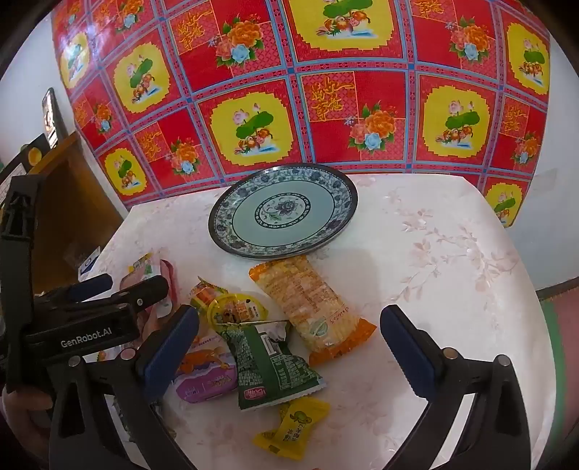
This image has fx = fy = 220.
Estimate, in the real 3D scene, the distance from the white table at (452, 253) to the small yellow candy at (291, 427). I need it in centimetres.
Just about 19.6 cm.

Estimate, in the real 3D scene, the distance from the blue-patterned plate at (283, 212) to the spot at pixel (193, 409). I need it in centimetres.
Just about 22.6 cm.

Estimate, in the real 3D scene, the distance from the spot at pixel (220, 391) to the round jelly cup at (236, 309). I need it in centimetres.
Just about 6.6 cm.

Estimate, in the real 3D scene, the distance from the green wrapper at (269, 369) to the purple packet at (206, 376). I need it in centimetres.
Just about 5.4 cm.

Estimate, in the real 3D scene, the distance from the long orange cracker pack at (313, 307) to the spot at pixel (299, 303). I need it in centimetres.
Just about 1.1 cm.

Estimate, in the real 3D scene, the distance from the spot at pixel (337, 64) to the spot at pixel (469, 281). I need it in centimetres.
Just about 26.8 cm.

